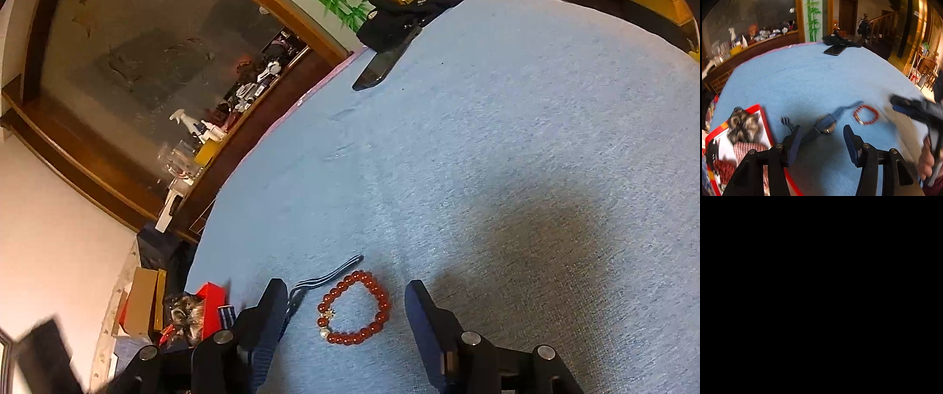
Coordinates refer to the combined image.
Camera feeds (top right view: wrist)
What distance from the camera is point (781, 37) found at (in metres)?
0.586

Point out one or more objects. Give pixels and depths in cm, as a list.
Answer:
- red-rimmed box [763,117]: 19.1 cm
- dark phone [834,50]: 46.5 cm
- blue-strapped watch [826,124]: 19.0 cm

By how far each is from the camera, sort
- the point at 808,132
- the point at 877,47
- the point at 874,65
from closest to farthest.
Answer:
the point at 808,132
the point at 874,65
the point at 877,47

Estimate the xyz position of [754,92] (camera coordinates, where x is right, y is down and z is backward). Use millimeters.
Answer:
(-230, -21, -269)

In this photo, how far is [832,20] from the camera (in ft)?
2.013

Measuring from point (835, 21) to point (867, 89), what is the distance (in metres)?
4.536

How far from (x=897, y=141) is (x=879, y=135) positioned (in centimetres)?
5.5

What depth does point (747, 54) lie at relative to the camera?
53.1 centimetres

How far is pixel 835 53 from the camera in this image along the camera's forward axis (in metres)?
0.434

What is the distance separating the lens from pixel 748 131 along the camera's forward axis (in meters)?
0.141

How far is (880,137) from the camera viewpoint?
0.170 m

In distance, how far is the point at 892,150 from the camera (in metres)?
0.061

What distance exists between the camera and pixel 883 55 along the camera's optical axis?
1.835m

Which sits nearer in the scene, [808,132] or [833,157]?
[833,157]

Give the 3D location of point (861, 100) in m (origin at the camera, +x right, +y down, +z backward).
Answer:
(0.101, 0.006, -0.241)

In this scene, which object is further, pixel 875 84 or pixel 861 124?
pixel 875 84

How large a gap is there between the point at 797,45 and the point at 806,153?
24.21 inches

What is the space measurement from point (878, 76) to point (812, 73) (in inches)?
9.68
